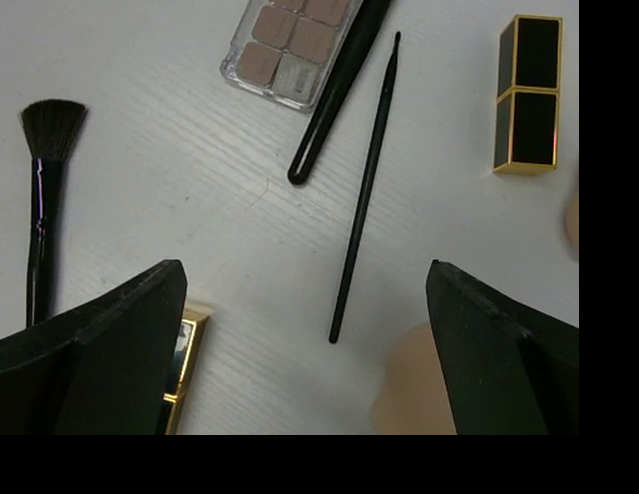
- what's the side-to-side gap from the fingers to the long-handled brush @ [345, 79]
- Right: 0.020 m.
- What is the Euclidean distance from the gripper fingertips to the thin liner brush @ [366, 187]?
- 0.108 m.
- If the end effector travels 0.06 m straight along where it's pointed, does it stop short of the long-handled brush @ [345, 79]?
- Yes.
